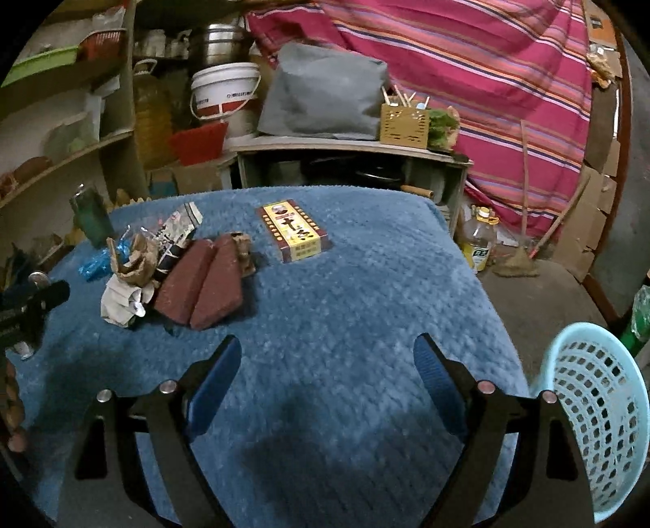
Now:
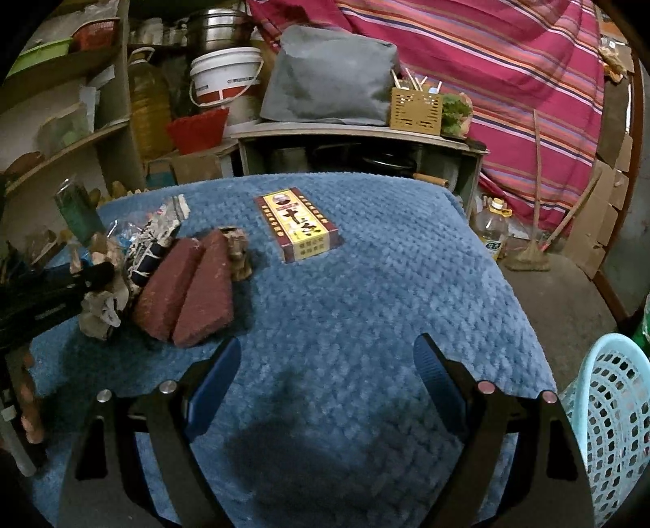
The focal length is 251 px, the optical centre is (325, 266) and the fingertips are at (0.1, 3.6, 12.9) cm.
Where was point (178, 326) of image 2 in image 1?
[195, 312]
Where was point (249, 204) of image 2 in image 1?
[251, 213]
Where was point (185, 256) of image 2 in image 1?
[202, 254]
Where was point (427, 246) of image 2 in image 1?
[403, 248]
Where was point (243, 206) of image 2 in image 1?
[246, 215]
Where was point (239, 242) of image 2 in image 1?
[246, 244]
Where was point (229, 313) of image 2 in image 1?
[239, 299]
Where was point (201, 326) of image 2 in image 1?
[215, 310]
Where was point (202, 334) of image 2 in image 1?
[216, 317]
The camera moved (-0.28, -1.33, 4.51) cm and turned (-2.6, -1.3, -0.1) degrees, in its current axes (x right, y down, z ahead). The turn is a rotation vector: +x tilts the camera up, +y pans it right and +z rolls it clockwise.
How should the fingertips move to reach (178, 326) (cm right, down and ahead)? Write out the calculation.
In image 1: (195, 312)
Lens distortion: too large to triangulate
Estimated depth ≈ 15.7 cm
Right of the camera ≈ -10.8 cm
Down from the camera ≈ 4.4 cm
From the fingertips = (right, down, depth) − fingertips = (-10.8, 4.4, 15.7) − (0.1, 3.6, 12.9) = (-10.9, 0.8, 2.8) cm
Between the fingers? no
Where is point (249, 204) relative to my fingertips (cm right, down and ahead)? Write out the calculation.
In image 1: (251, 213)
Lens distortion: small
With the camera's turn undone = (251, 213) rotated by (2.6, 1.3, 0.1) degrees = (256, 201)
Disparity in x = 256 − 249 = 7 px, too small to triangulate
Estimated depth ≈ 32.6 cm
Right of the camera ≈ -10.5 cm
Down from the camera ≈ -8.6 cm
From the fingertips = (right, down, depth) − fingertips = (-10.5, -8.6, 32.6) − (0.1, 3.6, 12.9) = (-10.6, -12.2, 19.7) cm
Between the fingers? no
